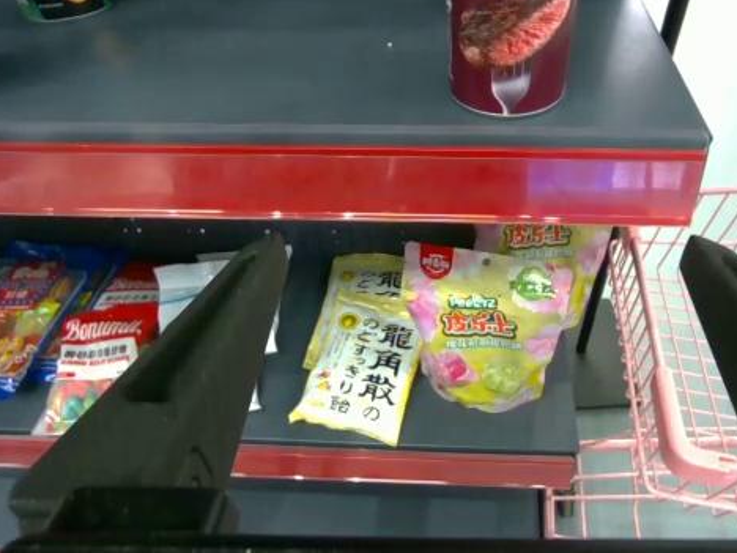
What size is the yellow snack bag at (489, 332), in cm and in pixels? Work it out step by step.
Actual size ≈ 15.4 cm
Edge pixels: (412, 321), (557, 342)
Size in the image = √((557 - 412)² + (342 - 321)²) = 147 px
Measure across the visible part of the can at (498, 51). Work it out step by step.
Actual size ≈ 6.0 cm
Edge pixels: (451, 51), (569, 51)
Size in the image = 569 - 451 = 118 px
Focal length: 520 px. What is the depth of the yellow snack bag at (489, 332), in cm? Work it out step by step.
Distance from the camera = focal length · actual size / size in the image = 520 · 15.4 / 147 = 54.5 cm
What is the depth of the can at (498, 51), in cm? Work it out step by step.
Distance from the camera = focal length · actual size / size in the image = 520 · 6.0 / 118 = 26.4 cm
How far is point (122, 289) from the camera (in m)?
0.722
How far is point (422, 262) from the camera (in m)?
0.534
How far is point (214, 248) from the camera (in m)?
0.771
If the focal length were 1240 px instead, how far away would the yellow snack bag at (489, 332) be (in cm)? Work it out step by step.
Distance from the camera = focal length · actual size / size in the image = 1240 · 15.4 / 147 = 129.9 cm
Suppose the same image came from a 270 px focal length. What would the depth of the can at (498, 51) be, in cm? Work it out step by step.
Distance from the camera = focal length · actual size / size in the image = 270 · 6.0 / 118 = 13.7 cm
